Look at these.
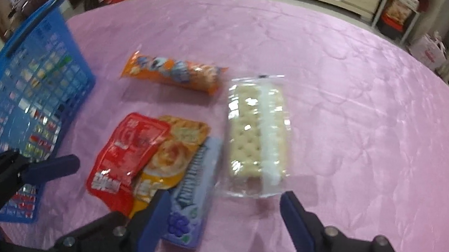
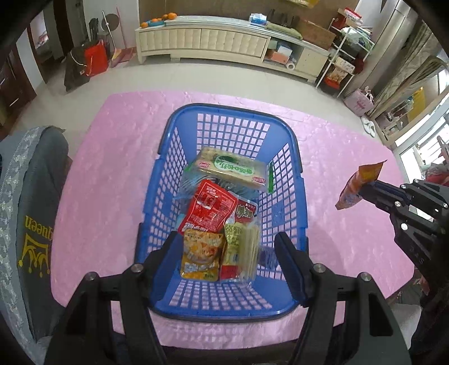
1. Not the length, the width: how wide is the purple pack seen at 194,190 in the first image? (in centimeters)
2.5
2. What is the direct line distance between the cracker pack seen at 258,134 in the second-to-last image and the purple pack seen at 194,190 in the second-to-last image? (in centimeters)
6.3
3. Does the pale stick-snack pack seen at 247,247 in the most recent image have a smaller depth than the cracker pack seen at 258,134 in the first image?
No.
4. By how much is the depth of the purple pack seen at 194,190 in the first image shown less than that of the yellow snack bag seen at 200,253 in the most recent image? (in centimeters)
11.1
